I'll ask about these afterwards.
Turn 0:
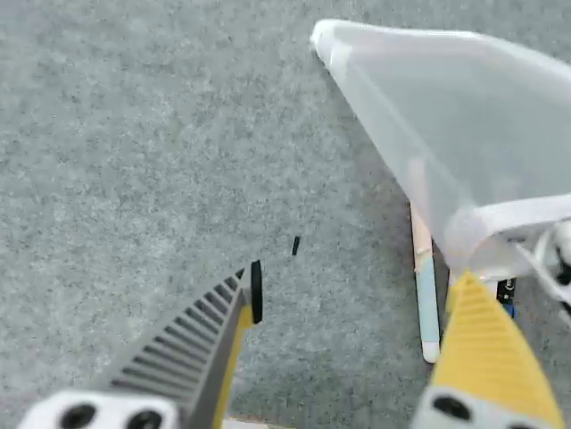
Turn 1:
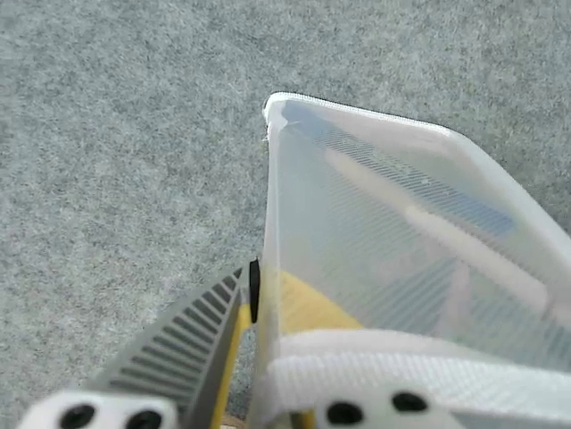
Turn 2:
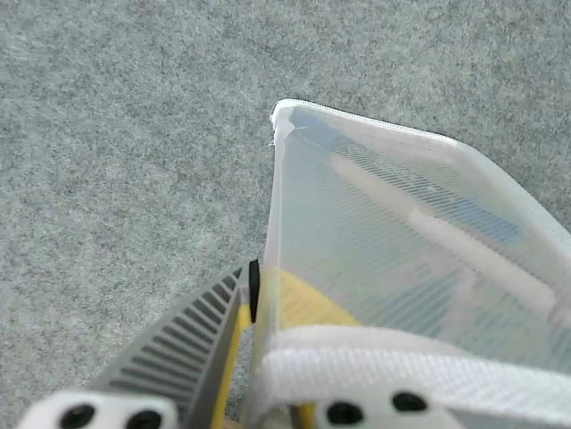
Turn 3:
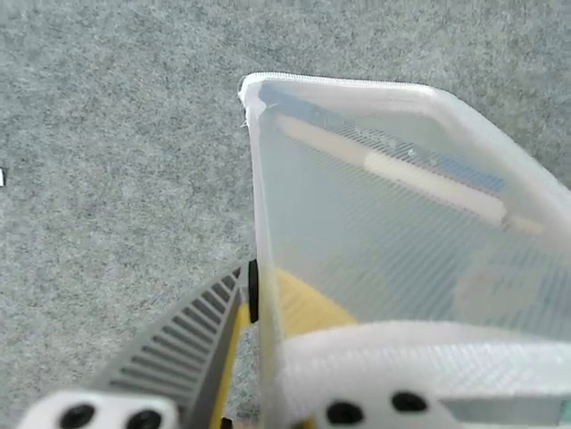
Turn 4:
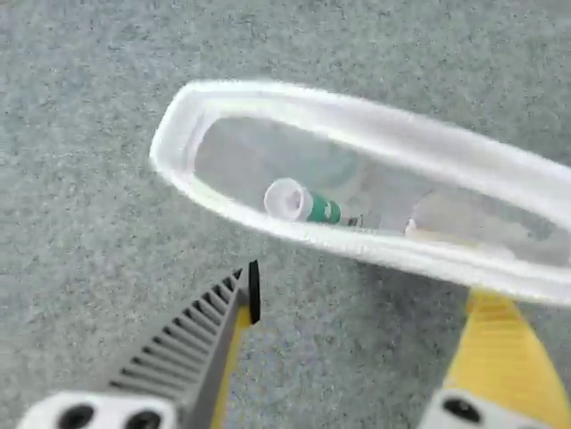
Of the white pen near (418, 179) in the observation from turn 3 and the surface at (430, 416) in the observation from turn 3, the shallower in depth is the surface at (430, 416) in the observation from turn 3.
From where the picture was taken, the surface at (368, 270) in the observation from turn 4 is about 0.33 meters away.
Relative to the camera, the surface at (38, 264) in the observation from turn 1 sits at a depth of 0.25 meters.
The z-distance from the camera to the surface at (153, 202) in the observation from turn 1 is 0.25 meters.
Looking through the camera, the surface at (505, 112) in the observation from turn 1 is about 0.27 meters away.
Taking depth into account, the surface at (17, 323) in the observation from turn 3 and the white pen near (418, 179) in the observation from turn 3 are 0.27 meters apart.
